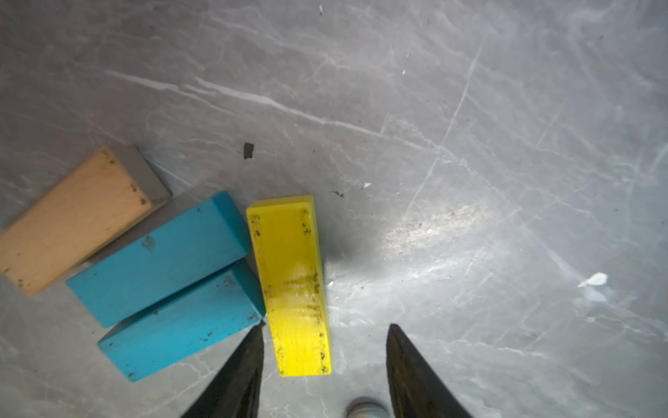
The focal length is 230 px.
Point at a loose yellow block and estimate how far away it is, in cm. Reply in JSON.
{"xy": [289, 282], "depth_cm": 11.0}
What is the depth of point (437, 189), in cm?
11.0
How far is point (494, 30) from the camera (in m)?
0.093
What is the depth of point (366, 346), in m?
0.136
